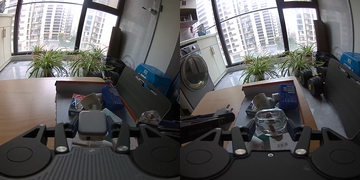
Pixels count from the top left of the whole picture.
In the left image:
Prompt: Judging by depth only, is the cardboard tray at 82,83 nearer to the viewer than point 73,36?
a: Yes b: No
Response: a: Yes

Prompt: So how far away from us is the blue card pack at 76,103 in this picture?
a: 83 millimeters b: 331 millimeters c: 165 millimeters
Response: b: 331 millimeters

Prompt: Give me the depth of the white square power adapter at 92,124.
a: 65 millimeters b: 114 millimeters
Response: b: 114 millimeters

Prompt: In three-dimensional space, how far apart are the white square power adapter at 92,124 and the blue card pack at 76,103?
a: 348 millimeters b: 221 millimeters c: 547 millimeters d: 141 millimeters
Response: b: 221 millimeters

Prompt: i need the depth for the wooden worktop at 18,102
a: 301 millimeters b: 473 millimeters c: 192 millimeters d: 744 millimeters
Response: a: 301 millimeters

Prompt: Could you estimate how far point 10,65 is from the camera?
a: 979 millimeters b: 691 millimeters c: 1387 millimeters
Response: c: 1387 millimeters

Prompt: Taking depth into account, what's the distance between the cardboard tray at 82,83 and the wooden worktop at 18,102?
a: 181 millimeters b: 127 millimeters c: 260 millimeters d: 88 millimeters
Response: c: 260 millimeters

